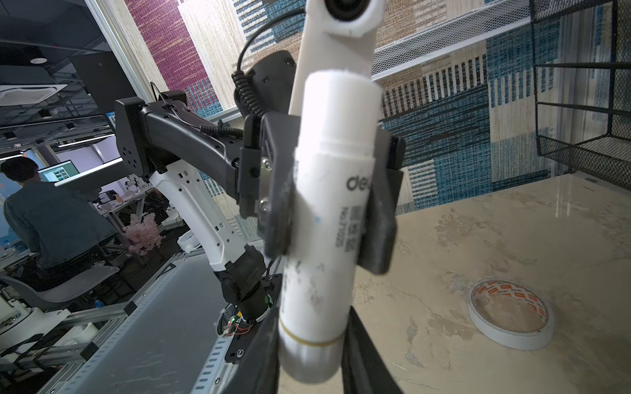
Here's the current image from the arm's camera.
If the image is read out row by row starting from the top, is the tape roll at pixel 522,341 reached after the white glue stick at pixel 334,164? Answer: yes
If you cut the picture in two and binned the half with the tape roll at pixel 522,341, which half, left or right, did you bin? Answer: right
If we want the tape roll at pixel 522,341 and the white glue stick at pixel 334,164 less likely to touch, which way should the white glue stick at pixel 334,164 be nudged sideways in the picture, right or left? Answer: left
Suppose a person claims the tape roll at pixel 522,341 is closer to the lens than the white glue stick at pixel 334,164. Is that person right or wrong? Answer: wrong
